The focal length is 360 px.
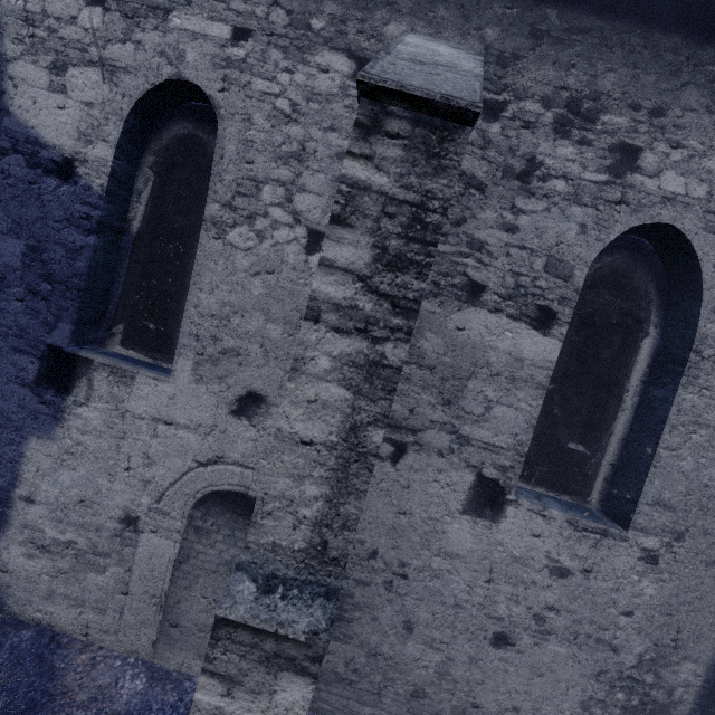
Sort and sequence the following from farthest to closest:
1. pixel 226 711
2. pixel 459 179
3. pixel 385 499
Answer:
pixel 385 499 > pixel 459 179 > pixel 226 711

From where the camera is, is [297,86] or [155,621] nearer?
[297,86]

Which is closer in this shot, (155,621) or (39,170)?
(39,170)

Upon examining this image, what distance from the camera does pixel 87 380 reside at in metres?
3.38

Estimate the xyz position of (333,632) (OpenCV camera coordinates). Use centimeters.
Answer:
(-23, 265, 345)

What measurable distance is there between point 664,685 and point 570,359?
314 centimetres

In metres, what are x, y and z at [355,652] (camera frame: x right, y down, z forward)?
(-0.02, 2.85, 3.45)

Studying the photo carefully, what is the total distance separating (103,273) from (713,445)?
19.2ft

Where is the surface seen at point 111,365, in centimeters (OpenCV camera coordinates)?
(-232, 8, 336)

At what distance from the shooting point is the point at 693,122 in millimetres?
2982

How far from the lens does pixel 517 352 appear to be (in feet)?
10.4

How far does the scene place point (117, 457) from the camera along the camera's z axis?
3.42 meters

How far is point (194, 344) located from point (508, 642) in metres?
4.06

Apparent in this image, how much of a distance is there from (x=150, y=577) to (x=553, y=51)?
19.6 feet

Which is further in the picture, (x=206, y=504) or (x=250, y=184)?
(x=206, y=504)

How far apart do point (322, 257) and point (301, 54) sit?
7.66 feet

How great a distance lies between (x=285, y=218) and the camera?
126 inches

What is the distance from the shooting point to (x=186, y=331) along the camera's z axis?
10.8ft

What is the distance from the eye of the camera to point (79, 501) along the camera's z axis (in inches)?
137

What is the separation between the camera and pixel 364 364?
203 centimetres

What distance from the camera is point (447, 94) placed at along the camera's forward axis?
1.91m

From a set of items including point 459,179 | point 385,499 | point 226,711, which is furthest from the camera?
point 385,499

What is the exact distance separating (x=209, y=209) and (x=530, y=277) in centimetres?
292
